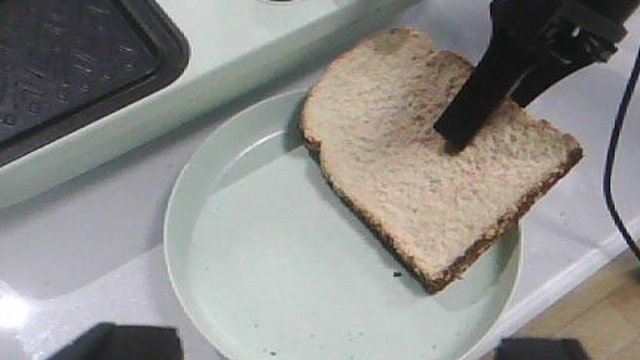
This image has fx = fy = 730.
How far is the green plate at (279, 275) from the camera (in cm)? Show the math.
True size ≈ 17.5 cm
Edge pixels: (181, 173), (466, 353)
Size in the image = √((466 - 181)² + (353 - 173)²) = 337 px
Depth = focal length · true size / size in the image = 730 · 17.5 / 337 = 37.9 cm
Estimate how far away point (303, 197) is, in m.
0.408
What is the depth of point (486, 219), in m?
0.378
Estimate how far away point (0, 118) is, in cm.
36.2
